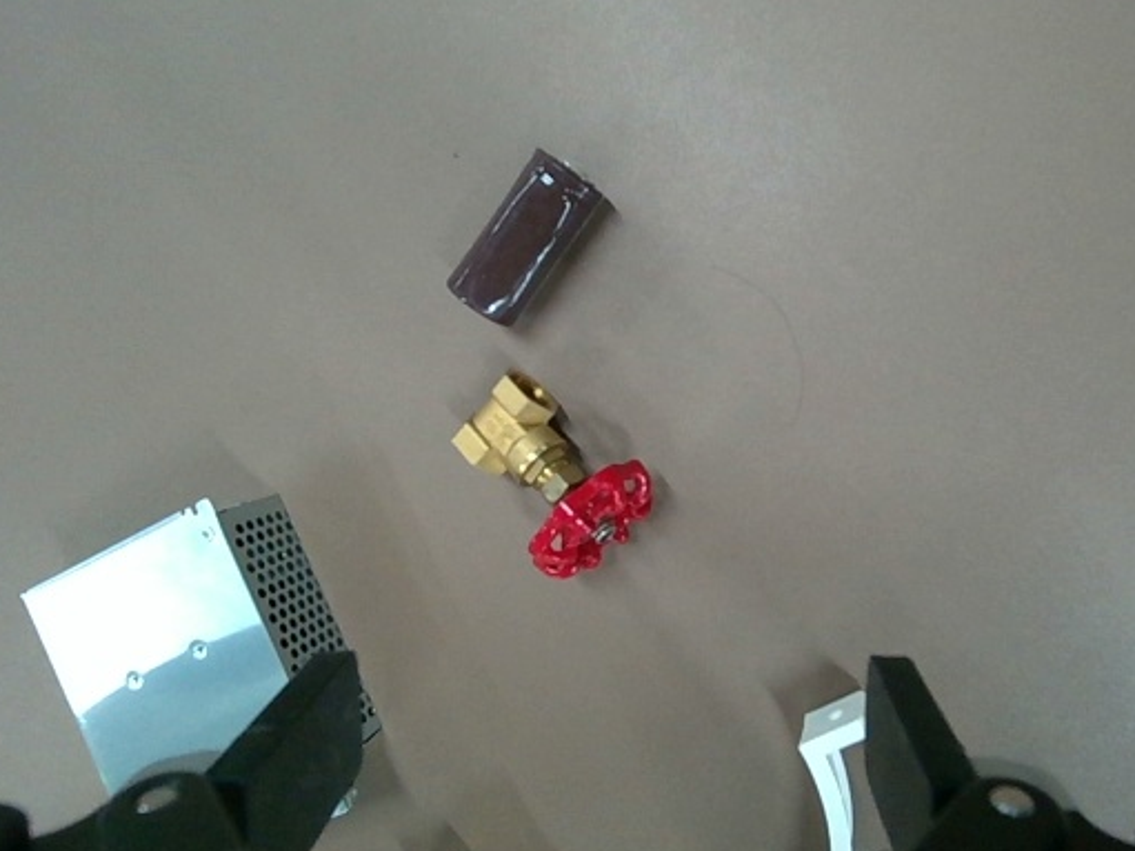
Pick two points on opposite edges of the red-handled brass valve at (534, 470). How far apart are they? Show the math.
Real size ~ 7.2 cm
Edges: (471, 419), (621, 541)
Size in pixels = sqrt((621 - 471)**2 + (541 - 419)**2) = 193 px
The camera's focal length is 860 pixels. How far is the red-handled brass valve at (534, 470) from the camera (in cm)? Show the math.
Distance from the camera = focal length * real size / size in pixels = 860 * 7.2 / 193 = 32.1 cm
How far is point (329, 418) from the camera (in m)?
0.355
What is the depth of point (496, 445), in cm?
31.7
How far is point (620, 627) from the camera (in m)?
0.336
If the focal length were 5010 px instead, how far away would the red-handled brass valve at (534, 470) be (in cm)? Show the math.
Distance from the camera = focal length * real size / size in pixels = 5010 * 7.2 / 193 = 186.9 cm
